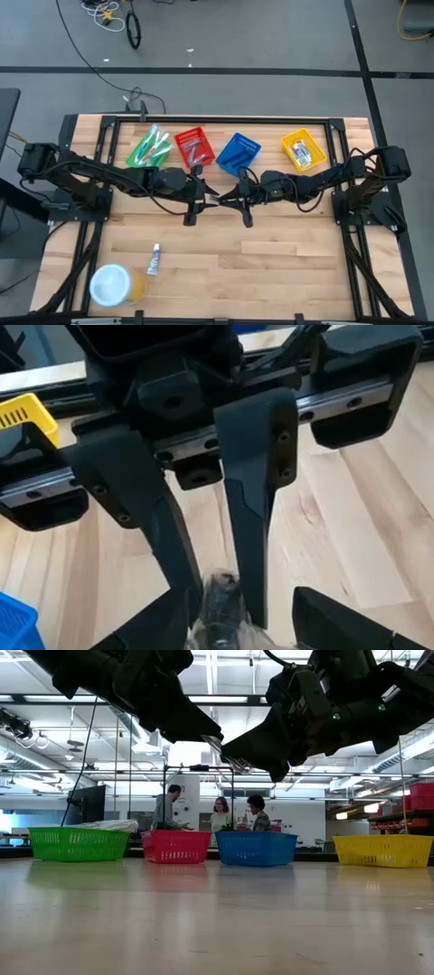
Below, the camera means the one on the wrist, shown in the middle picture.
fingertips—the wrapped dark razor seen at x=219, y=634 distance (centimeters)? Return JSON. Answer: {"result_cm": 1.0}
